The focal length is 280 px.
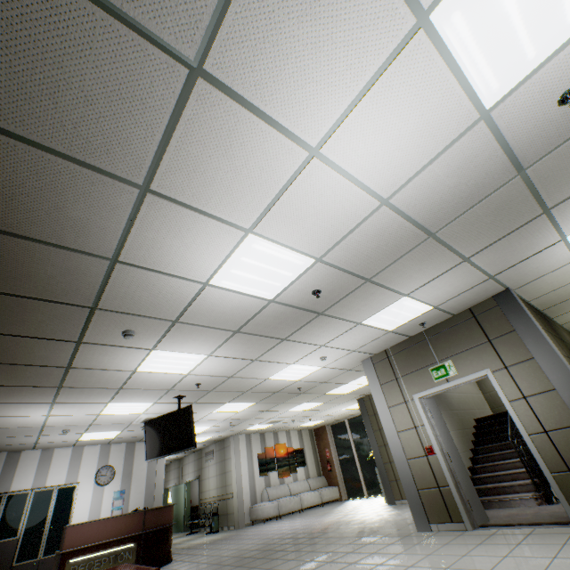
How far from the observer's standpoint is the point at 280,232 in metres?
2.99

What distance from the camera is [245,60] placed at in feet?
5.73

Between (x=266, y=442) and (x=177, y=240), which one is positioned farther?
(x=266, y=442)

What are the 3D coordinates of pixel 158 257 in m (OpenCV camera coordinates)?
(-1.33, -0.29, 3.00)

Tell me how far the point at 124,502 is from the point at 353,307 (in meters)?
10.5

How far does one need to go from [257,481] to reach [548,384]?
11.9m

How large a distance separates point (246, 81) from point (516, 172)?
278 cm

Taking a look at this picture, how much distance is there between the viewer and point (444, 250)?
3.79m

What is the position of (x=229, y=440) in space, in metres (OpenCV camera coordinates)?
(-2.55, 7.11, 13.05)

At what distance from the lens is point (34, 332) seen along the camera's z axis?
372 cm

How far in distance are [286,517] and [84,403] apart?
31.3 ft

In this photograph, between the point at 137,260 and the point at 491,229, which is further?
the point at 491,229

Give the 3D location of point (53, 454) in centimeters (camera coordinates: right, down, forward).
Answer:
(-734, 539, 905)

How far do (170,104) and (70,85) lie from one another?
55 centimetres

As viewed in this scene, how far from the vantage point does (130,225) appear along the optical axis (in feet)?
8.59

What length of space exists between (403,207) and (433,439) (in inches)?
186

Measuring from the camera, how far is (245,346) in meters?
5.20

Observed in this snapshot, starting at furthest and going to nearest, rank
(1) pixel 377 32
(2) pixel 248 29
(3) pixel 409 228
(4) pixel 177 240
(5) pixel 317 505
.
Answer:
(5) pixel 317 505
(3) pixel 409 228
(4) pixel 177 240
(1) pixel 377 32
(2) pixel 248 29

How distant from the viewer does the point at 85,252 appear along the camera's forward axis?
110 inches

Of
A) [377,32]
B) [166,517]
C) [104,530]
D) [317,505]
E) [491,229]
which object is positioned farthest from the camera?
[317,505]

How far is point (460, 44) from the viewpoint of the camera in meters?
1.88

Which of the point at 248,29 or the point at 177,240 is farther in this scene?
the point at 177,240

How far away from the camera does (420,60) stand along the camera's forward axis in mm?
1909
